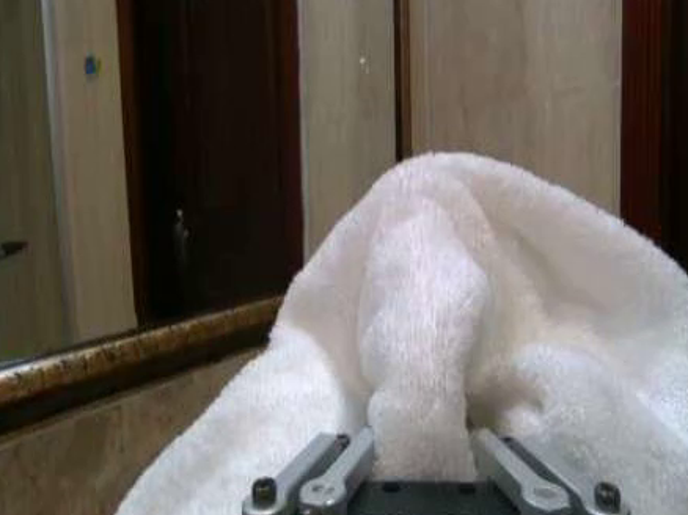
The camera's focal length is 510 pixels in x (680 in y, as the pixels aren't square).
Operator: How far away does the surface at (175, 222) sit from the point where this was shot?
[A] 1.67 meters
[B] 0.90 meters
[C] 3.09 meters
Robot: A
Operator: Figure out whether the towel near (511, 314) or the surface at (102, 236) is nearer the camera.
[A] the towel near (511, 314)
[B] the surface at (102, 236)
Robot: A
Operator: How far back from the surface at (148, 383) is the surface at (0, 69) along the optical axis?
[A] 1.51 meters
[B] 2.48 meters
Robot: A
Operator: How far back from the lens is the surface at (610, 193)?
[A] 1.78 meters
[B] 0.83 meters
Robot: B
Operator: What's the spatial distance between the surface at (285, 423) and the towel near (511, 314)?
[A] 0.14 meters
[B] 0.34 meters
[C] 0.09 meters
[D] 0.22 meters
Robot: C
